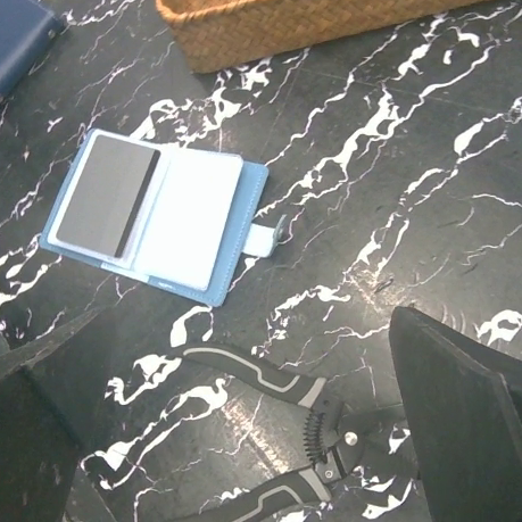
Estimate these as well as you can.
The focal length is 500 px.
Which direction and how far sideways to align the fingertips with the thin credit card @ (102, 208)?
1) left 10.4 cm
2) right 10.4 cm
1

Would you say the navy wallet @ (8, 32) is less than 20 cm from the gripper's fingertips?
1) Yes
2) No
2

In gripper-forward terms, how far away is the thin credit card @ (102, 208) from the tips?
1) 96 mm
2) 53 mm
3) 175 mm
3

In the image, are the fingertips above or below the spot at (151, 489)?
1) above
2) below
1

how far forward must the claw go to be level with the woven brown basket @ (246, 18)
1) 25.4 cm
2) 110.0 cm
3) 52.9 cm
1

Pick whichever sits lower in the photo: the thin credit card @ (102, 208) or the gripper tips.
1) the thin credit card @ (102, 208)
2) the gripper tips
2

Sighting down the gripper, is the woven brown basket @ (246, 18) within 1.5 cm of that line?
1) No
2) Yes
1

